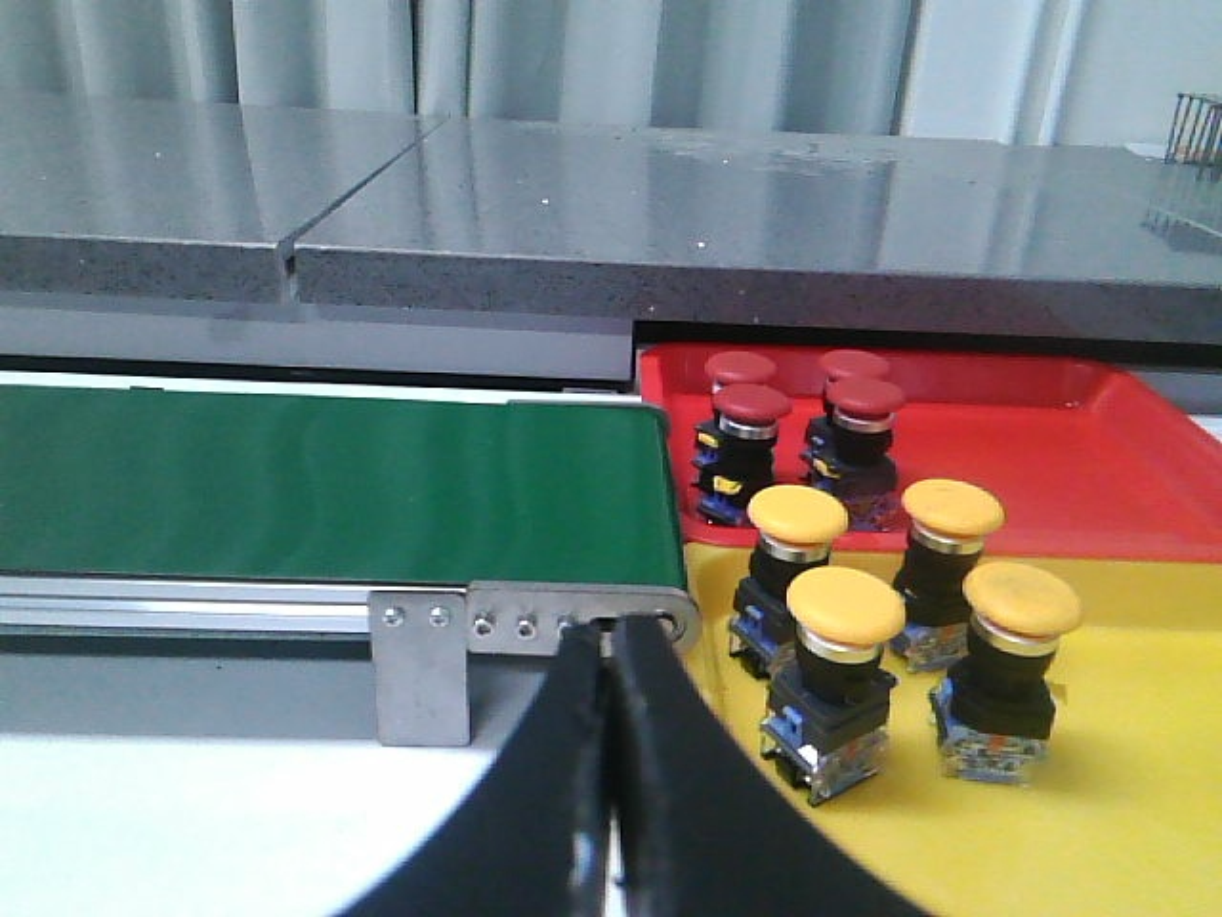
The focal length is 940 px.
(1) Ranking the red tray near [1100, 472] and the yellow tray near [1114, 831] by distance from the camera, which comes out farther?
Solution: red tray
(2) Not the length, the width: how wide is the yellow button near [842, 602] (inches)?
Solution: 1.5
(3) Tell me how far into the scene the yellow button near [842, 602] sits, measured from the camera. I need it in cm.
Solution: 31.3
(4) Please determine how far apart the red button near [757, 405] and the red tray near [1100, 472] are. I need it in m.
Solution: 0.252
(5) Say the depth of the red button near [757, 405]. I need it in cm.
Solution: 45.1
